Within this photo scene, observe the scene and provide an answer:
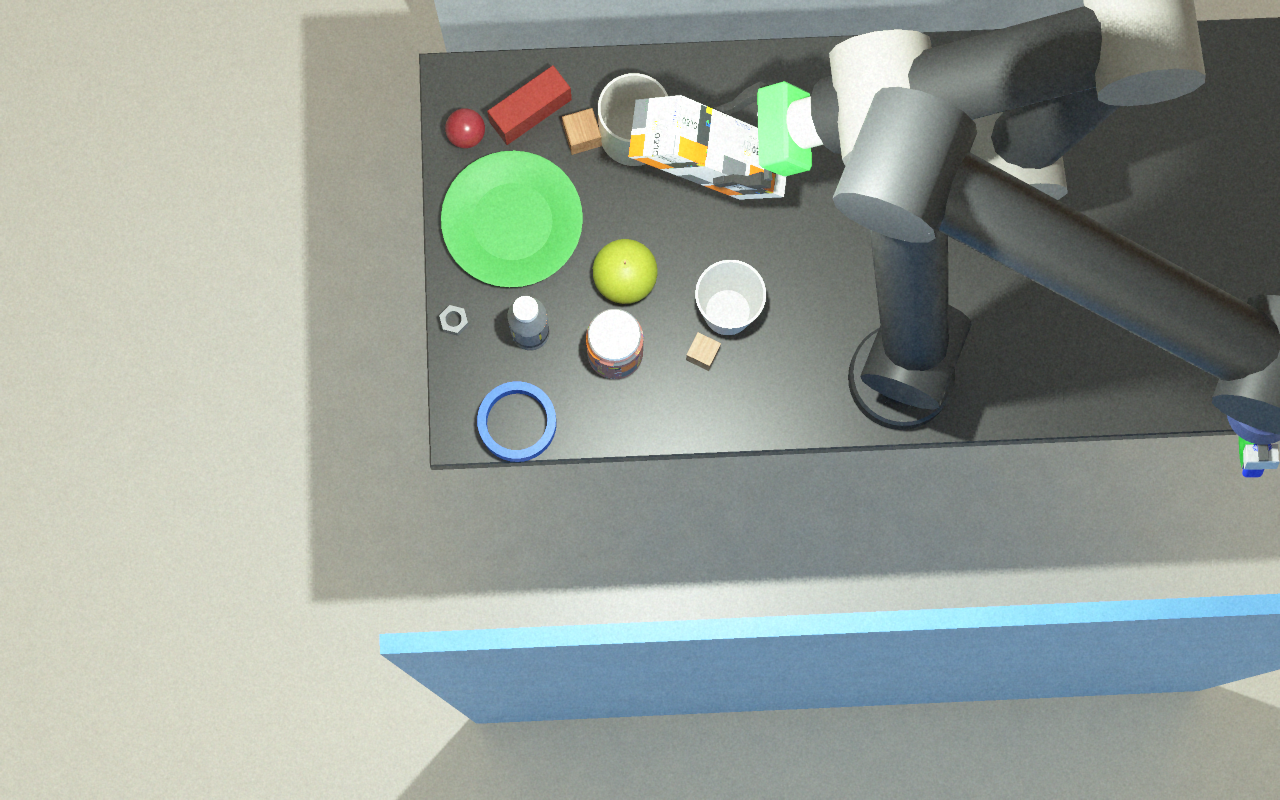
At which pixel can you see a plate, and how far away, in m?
(511,218), 2.777 m

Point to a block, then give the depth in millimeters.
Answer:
(582,131), 2762 millimeters

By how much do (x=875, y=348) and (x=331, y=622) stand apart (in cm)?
128.7

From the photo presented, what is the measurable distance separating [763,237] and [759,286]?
4.58 inches

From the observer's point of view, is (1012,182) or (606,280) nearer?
(1012,182)

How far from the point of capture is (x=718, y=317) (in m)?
2.75

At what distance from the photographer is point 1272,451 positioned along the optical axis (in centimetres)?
228.3

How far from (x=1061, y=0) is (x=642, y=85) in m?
0.92

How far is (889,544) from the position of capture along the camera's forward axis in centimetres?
353.1

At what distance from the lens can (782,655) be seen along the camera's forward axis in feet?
7.93

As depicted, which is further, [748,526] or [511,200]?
[748,526]

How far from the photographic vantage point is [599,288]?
2.72 m

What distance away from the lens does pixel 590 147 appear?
279.0 cm

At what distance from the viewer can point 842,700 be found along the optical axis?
3.30 m

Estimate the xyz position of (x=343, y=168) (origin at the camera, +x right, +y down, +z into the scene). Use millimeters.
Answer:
(-494, -386, 3654)

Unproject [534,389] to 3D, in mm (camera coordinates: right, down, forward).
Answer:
(-131, -13, 2713)

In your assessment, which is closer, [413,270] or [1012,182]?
[1012,182]

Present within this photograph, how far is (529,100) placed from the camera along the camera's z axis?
108.73 inches

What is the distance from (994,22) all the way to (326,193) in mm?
1124
